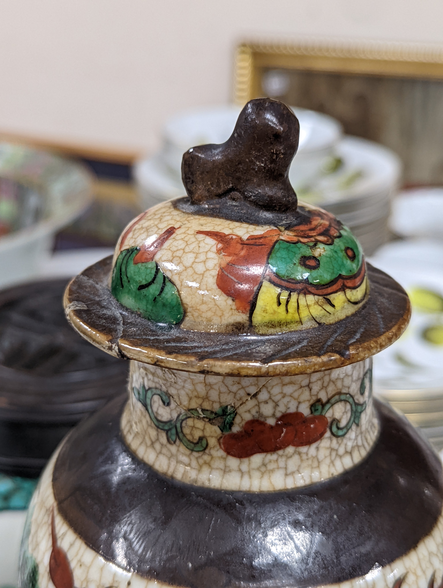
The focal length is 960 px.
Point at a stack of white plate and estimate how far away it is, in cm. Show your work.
Position in the image: (310, 170)
Opposite edges: (141, 160), (397, 184)
Size in the image = sqrt((397 - 141)^2 + (184 - 160)^2) = 257 px
Physical size ≈ 20.7 cm
Depth = focal length * physical size / size in the image = 960 * 20.7 / 257 = 77.3 cm
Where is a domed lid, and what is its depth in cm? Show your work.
Position in the image: (239, 270)
Opposite edges: (67, 289), (397, 284)
Size in the image = sqrt((397 - 67)^2 + (289 - 284)^2) = 330 px
Physical size ≈ 11.7 cm
Depth = focal length * physical size / size in the image = 960 * 11.7 / 330 = 34.0 cm
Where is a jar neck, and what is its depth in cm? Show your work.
Position in the image: (250, 426)
Opposite edges: (121, 424), (377, 426)
Size in the image = sqrt((377 - 121)^2 + (426 - 424)^2) = 256 px
Physical size ≈ 9.3 cm
Depth = focal length * physical size / size in the image = 960 * 9.3 / 256 = 34.9 cm
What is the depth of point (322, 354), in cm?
31.8
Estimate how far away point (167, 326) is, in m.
0.337
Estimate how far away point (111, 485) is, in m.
0.360
